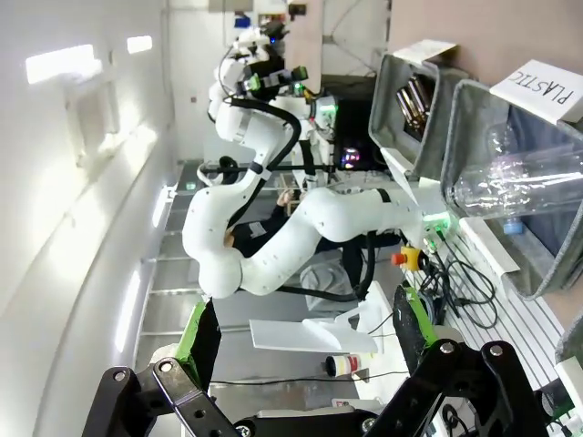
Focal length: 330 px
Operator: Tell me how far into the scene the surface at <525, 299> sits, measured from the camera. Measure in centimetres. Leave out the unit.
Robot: 33.9
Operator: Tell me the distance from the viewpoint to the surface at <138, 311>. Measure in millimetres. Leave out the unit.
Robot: 2968
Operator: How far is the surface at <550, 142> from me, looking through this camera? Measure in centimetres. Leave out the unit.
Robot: 36.1
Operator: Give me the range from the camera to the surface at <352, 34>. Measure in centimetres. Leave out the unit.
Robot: 220.5
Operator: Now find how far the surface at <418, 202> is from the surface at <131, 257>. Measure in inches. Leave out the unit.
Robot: 122.2
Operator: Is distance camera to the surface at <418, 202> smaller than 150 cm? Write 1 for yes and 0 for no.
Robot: 1
